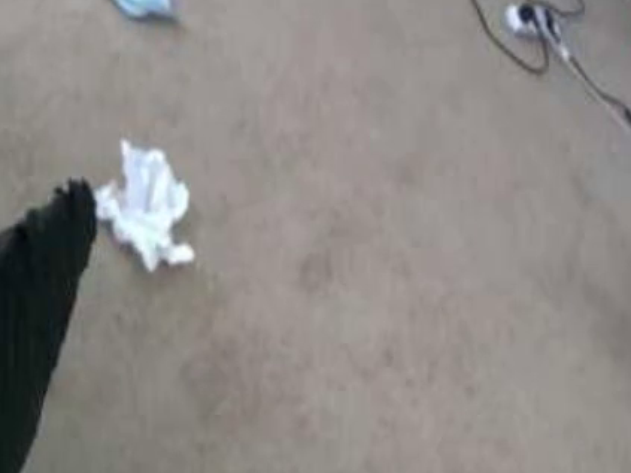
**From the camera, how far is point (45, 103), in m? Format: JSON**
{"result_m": 0.789}

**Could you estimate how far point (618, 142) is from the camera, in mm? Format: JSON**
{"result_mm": 1716}

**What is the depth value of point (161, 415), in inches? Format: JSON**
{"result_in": 24.8}

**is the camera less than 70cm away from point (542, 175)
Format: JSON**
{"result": false}

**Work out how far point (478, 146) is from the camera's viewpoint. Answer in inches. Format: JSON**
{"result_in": 50.8}

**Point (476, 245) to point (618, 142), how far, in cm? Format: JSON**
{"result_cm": 82.4}

